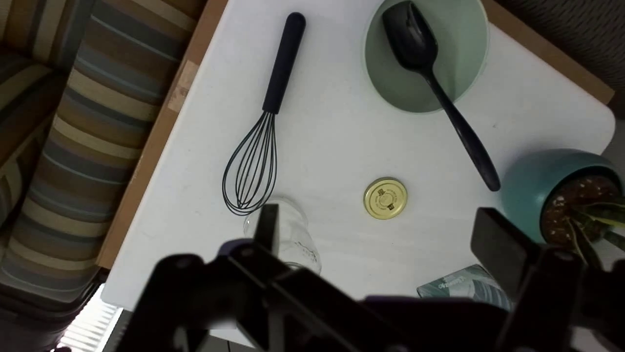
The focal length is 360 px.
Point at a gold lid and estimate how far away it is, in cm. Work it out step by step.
Pixel: (385, 193)
Edge pixels: (364, 198), (406, 198)
Apparent size = 406 - 364 = 42 px
Physical size ~ 6.4 cm
Distance from the camera = focal length * physical size / apparent size = 360 * 6.4 / 42 = 54.9 cm
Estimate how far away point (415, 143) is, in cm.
51.7
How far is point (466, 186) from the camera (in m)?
0.554
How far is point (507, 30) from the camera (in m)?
0.526
